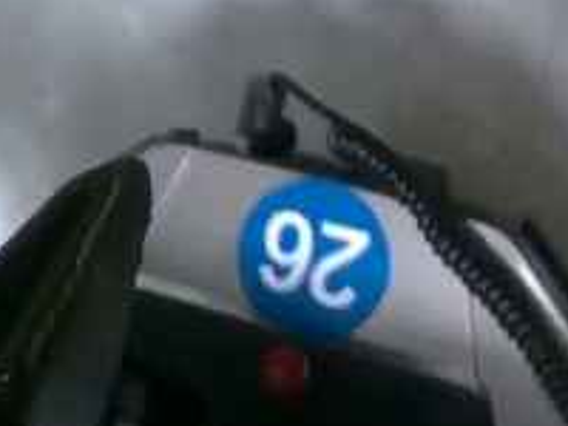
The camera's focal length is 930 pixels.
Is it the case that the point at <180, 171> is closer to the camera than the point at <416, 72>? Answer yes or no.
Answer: Yes.
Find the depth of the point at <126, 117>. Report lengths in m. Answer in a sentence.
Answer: The point at <126, 117> sits about 0.894 metres away.
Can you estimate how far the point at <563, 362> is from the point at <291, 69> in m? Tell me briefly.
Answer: Close to 0.409 metres.
